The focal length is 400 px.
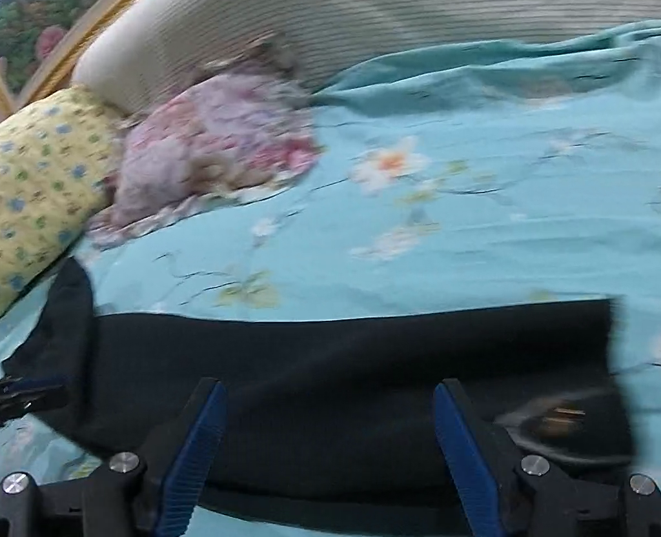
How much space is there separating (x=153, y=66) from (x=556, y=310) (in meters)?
0.783

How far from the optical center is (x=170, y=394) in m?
0.282

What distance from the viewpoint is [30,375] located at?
1.280 feet

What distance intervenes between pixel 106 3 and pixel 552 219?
1177 mm

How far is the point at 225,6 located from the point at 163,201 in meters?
0.351

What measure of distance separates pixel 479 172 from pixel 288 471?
1.026 ft

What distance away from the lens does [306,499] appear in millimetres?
181

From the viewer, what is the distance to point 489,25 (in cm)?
46.4

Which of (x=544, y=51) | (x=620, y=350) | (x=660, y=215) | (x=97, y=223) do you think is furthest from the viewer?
(x=97, y=223)

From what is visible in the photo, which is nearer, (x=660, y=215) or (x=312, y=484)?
(x=312, y=484)

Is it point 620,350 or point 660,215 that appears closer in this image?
point 620,350

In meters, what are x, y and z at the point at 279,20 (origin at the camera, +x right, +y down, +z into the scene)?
(-0.080, -0.396, 0.541)

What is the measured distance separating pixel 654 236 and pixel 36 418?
0.616 meters

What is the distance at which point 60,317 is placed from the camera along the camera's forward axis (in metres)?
0.414

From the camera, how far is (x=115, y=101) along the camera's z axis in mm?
736

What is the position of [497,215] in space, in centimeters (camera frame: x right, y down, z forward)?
(13.5, -4.4, 30.1)

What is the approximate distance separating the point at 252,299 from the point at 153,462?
0.291m

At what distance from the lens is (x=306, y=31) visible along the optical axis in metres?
0.546

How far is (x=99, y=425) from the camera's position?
28.2cm

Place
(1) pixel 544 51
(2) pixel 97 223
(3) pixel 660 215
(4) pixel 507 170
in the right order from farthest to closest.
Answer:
1. (2) pixel 97 223
2. (1) pixel 544 51
3. (4) pixel 507 170
4. (3) pixel 660 215

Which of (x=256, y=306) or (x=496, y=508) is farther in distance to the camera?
(x=256, y=306)

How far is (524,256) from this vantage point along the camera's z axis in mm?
253

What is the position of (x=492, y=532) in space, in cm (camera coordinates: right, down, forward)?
(3.2, 5.2, 6.1)
